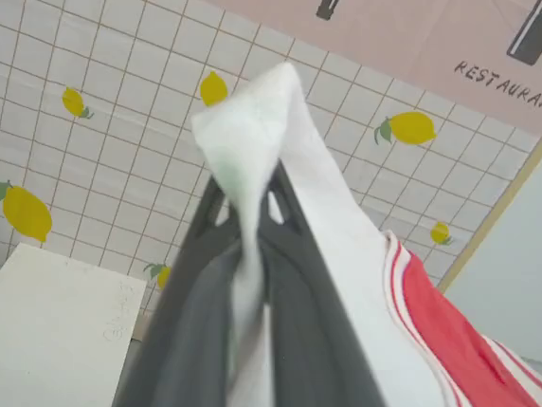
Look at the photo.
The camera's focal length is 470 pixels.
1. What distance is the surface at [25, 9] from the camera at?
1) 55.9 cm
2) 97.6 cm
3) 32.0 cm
1) 55.9 cm
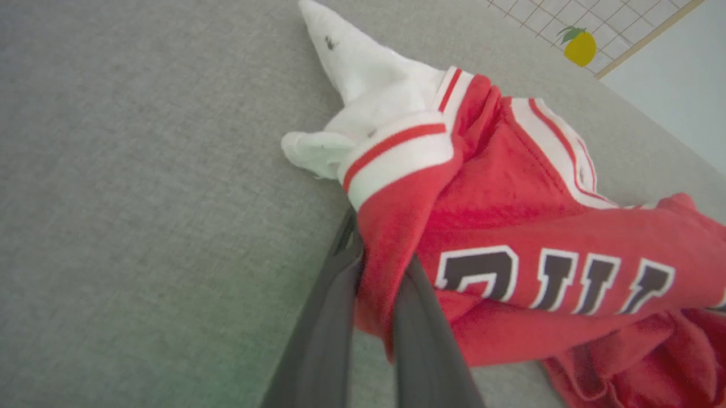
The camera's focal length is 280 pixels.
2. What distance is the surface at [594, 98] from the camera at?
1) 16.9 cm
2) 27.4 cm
2) 27.4 cm
